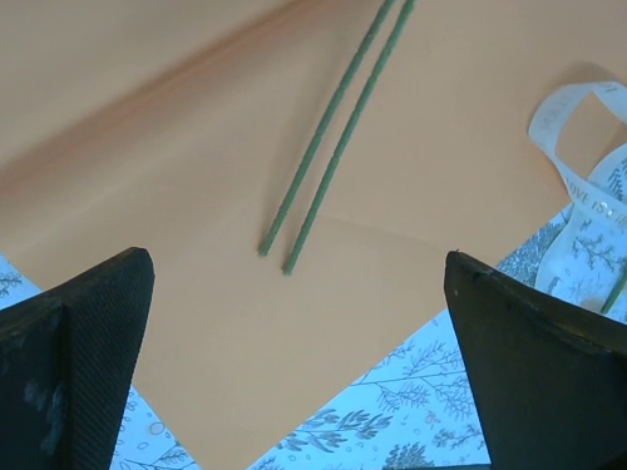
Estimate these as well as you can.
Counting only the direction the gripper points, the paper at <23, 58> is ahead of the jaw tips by 13.9 centimeters.
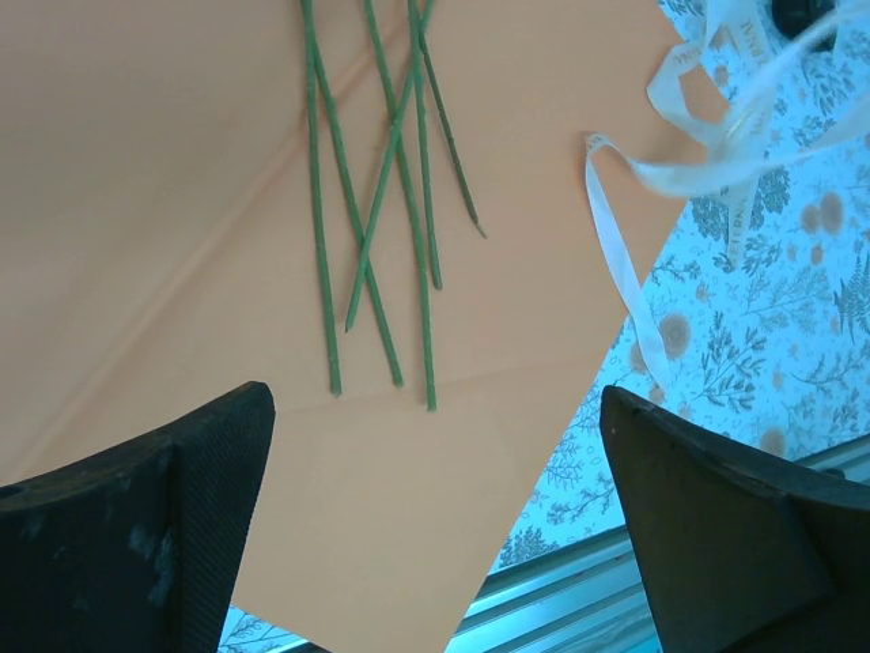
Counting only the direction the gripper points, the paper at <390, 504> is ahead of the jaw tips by 5.4 centimeters.
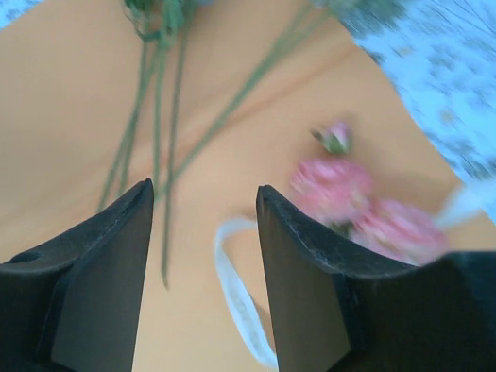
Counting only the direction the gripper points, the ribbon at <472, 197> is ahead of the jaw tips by 10.0 centimeters.
